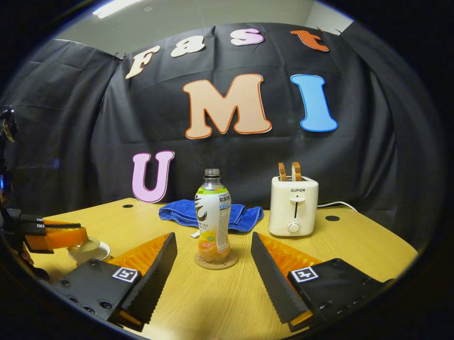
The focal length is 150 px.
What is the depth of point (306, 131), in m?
0.600
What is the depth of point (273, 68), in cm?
60.4
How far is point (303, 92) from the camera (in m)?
0.574
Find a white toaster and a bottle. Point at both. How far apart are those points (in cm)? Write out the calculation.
White toaster: at (294, 206), depth ≈ 35.4 cm
Bottle: at (213, 219), depth ≈ 27.5 cm
Offset across the image ≈ 20.5 cm
Depth offset = 35.4 − 27.5 = 7.9 cm
Total distance = √(offset across the image² + depth offset²) = √(20.5² + 7.9²) = 22.0 cm
